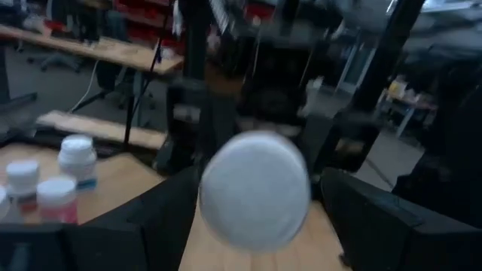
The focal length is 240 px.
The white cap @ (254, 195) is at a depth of 3.7 inches.
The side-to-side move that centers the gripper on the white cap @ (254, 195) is 0.2 inches to the left.
